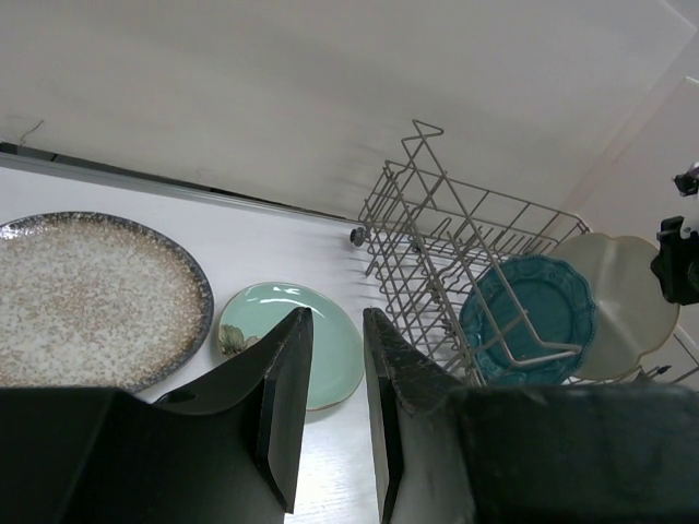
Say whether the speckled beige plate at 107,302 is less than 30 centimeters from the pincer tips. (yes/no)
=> no
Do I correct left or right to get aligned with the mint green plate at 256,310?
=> left
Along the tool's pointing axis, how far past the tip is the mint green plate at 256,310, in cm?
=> 23.5 centimeters
